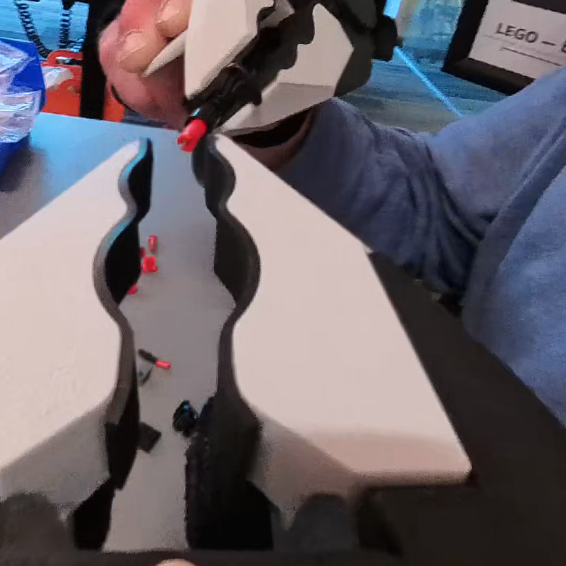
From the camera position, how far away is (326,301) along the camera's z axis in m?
0.09

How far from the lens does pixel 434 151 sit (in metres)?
0.45

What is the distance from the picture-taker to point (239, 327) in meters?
0.08

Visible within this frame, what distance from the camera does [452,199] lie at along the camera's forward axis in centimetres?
44.1

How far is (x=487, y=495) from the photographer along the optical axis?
7.0cm

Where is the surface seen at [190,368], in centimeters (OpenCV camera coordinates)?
(-7.5, 6.1, 43.9)

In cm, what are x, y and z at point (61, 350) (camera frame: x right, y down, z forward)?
(-3.1, 0.9, 7.5)

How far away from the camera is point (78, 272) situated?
0.284 ft

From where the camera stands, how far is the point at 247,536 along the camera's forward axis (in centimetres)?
33.3

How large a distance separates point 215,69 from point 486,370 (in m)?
0.11

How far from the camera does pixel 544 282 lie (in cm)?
35.0

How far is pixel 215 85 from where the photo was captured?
14.9cm

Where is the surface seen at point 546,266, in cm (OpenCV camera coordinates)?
(13.9, -1.4, 35.1)
